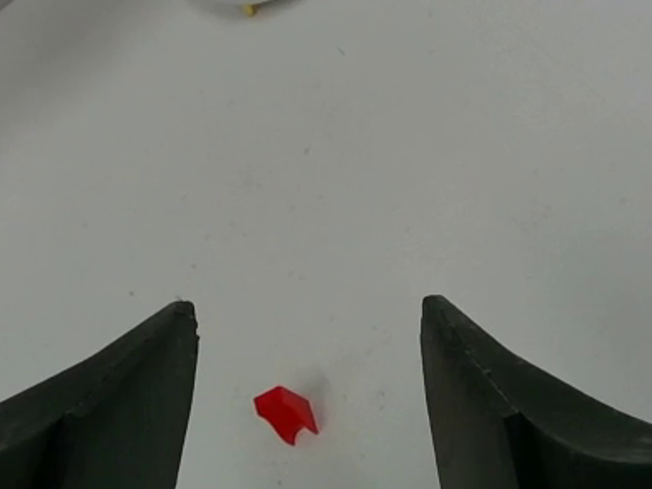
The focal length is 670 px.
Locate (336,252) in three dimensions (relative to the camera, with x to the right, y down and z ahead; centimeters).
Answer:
(0.6, 0.4, 38.2)

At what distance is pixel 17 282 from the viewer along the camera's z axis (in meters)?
0.493

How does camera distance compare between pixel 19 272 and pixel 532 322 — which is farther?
pixel 19 272

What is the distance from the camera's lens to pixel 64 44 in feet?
2.043

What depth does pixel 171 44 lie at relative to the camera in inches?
21.52

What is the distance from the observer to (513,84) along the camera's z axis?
382 millimetres

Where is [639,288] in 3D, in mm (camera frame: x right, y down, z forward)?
(144, 20, 302)

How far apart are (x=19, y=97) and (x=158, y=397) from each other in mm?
583

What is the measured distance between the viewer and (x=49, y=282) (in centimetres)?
47.7

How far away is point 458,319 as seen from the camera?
0.124m

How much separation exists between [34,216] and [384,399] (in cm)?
33.5

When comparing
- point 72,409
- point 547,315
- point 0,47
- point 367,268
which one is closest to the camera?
point 72,409

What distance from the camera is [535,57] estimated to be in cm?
38.5

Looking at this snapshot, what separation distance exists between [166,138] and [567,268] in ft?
1.004

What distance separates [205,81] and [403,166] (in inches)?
7.75

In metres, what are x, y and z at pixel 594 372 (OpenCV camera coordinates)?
(0.120, 0.057, 0.294)

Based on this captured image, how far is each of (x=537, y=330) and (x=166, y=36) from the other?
401mm

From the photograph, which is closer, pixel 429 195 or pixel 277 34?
pixel 429 195

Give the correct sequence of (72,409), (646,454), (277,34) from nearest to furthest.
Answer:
(646,454), (72,409), (277,34)

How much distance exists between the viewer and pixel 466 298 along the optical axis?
1.101 feet

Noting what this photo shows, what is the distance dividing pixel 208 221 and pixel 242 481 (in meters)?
0.169

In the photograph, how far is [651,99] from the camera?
34.2 centimetres

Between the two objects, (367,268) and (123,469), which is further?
(367,268)
